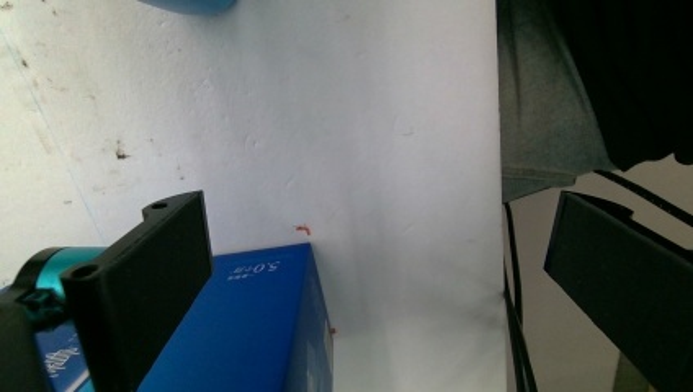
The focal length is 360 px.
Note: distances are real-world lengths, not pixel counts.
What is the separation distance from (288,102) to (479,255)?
7.14 inches

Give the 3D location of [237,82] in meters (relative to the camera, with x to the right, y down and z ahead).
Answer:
(-0.070, -0.073, 0.227)

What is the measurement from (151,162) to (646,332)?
26.6cm

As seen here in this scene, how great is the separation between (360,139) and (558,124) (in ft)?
0.717

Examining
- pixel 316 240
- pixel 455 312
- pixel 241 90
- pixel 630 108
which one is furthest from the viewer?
pixel 630 108

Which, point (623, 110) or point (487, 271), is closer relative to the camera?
point (487, 271)

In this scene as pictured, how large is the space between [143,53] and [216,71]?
0.151 ft

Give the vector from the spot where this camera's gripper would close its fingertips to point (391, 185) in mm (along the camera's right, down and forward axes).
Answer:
(22, -15, 139)

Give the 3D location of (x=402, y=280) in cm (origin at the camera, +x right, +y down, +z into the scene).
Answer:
(4.4, 6.6, 28.0)

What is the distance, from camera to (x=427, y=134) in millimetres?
240

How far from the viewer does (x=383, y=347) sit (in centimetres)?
30.3

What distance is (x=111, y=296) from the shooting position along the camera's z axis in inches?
2.35

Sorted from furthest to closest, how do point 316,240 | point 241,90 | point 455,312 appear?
point 455,312, point 316,240, point 241,90

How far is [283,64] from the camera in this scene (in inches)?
8.78

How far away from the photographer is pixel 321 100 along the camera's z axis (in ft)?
0.758

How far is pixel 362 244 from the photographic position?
26.8 centimetres

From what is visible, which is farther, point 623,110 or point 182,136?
point 623,110

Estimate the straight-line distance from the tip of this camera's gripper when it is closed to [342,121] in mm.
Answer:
136

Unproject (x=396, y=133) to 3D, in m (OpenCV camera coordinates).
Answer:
(0.033, -0.043, 0.239)

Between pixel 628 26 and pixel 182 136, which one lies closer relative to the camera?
pixel 182 136

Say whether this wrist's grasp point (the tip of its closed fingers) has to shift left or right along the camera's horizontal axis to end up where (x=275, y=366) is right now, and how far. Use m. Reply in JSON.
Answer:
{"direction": "left", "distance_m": 0.042}

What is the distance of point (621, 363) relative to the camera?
1.168 m

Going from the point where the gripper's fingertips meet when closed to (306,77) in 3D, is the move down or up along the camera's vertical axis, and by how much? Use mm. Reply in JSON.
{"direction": "up", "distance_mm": 83}

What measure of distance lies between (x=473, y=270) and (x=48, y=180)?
31.9cm

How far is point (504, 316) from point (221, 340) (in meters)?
0.227

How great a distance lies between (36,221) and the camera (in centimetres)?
25.9

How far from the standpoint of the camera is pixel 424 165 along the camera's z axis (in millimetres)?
247
